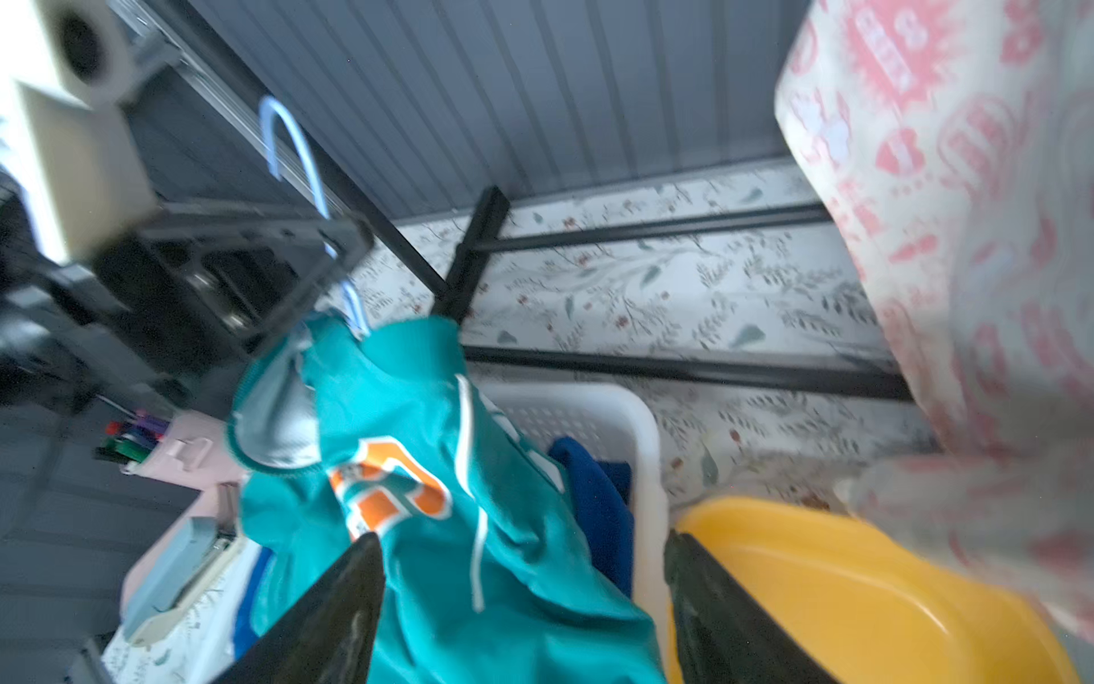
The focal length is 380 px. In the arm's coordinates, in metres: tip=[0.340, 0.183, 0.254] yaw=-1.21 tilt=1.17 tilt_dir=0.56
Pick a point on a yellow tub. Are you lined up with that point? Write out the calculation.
Yellow tub: pixel (886, 618)
Where the gripper would land if lowered straight down: (624, 596)
Error right in the image ≈ 0.118 m
Error up in the image ≈ -0.001 m
Image right, in the arm's axes = (cos(yaw), sin(yaw)) = (cos(-1.21), sin(-1.21)) = (0.353, -0.936)
Image up, in the arm's axes = (-sin(yaw), cos(yaw)) = (0.936, 0.353)
Move = error right × image right + error up × image up = 0.118 × (0.353, -0.936) + (-0.001) × (0.936, 0.353) = (0.041, -0.111) m
Target = tip + move = (0.340, 0.183) + (0.041, -0.111) = (0.381, 0.072) m
Length of the move = √(0.041² + (-0.111)²) = 0.118 m
Lined up (within 0.02 m)? 0.118 ≥ 0.02, so no
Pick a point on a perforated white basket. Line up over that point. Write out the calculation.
Perforated white basket: pixel (598, 414)
Where the gripper would land if lowered straight down: (624, 596)
Error right in the image ≈ -0.018 m
Error up in the image ≈ 0.106 m
Image right, in the arm's axes = (cos(yaw), sin(yaw)) = (cos(-1.21), sin(-1.21)) = (0.353, -0.936)
Image up, in the arm's axes = (-sin(yaw), cos(yaw)) = (0.936, 0.353)
Move = error right × image right + error up × image up = -0.018 × (0.353, -0.936) + 0.106 × (0.936, 0.353) = (0.093, 0.054) m
Target = tip + move = (0.340, 0.183) + (0.093, 0.054) = (0.433, 0.237) m
Length of the move = √(0.093² + 0.054²) = 0.108 m
Lined up before the move (within 0.02 m)? 0.108 ≥ 0.02, so no
